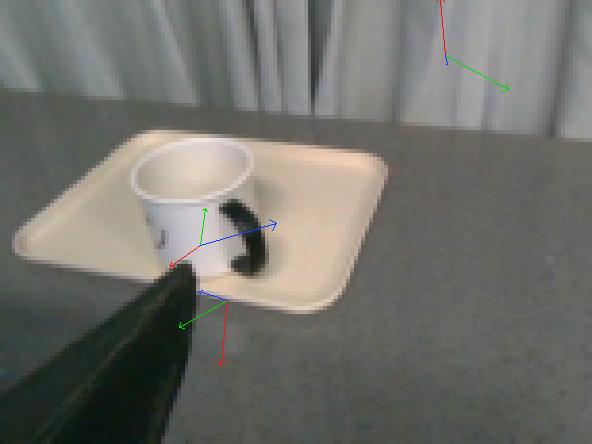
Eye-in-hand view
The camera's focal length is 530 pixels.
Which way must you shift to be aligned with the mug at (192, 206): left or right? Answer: left
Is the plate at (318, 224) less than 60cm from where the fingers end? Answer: yes
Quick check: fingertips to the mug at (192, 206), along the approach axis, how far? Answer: about 24.2cm
